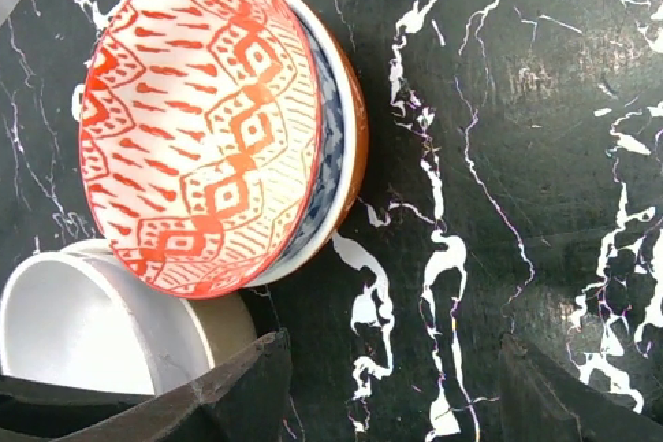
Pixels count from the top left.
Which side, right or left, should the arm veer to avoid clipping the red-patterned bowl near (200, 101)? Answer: Right
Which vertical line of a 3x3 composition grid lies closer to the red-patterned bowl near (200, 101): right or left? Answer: Left
